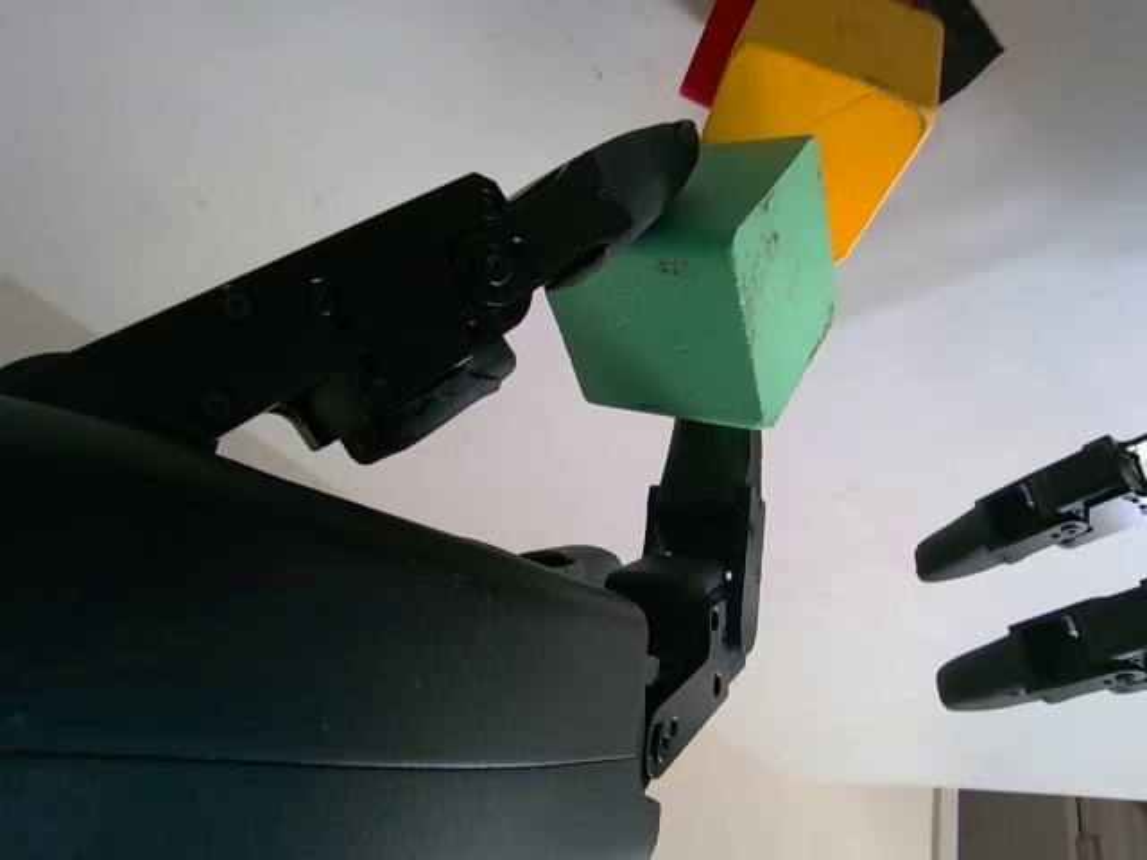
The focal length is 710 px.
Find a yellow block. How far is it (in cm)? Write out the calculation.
Pixel: (843, 72)
Endpoints: (740, 43), (911, 156)
Size in pixels = √((911 − 740)² + (156 − 43)²) = 205 px
Physical size ≈ 4.6 cm
Distance = focal length × physical size / size in pixels = 710 × 4.6 / 205 = 15.9 cm
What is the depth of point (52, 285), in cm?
50.3
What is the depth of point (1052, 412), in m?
0.314
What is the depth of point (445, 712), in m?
0.069
